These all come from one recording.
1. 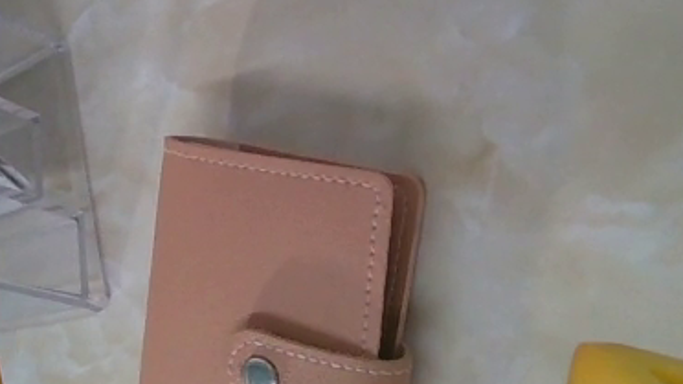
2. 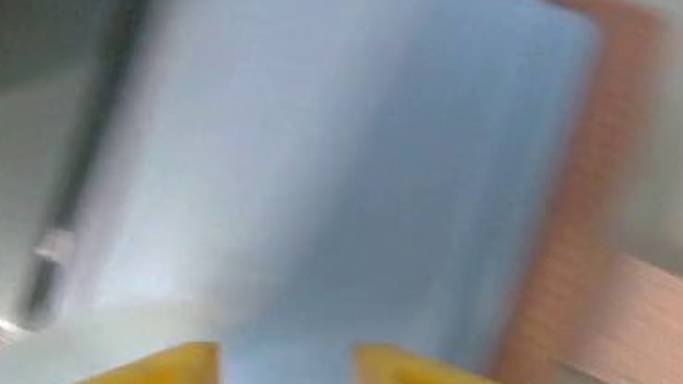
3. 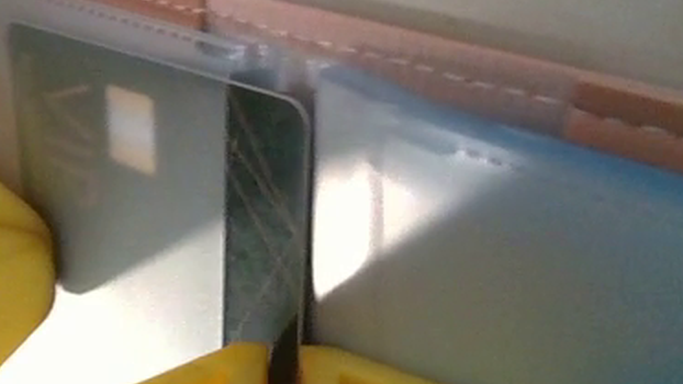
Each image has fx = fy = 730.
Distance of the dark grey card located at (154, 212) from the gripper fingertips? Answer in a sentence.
It measures 2.8 cm.
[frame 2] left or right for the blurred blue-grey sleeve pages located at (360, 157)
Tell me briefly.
Right, that's it.
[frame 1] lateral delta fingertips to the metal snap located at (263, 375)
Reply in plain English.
0.5 cm left to line up with the metal snap located at (263, 375).
